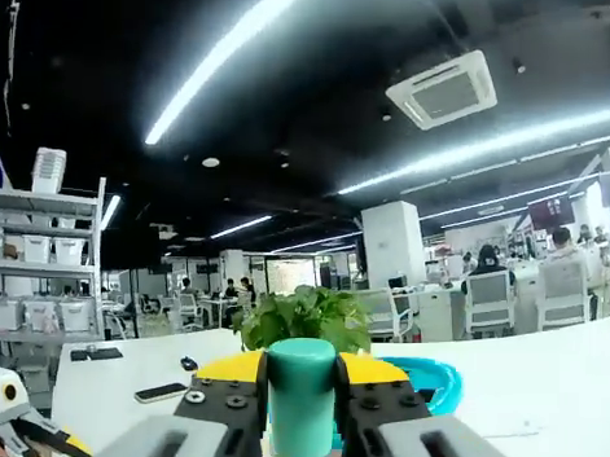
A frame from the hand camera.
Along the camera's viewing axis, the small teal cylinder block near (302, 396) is 0.3 ft out.
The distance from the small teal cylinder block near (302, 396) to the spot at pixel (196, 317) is 21.4 ft.
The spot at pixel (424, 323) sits 9.6 ft from the camera.
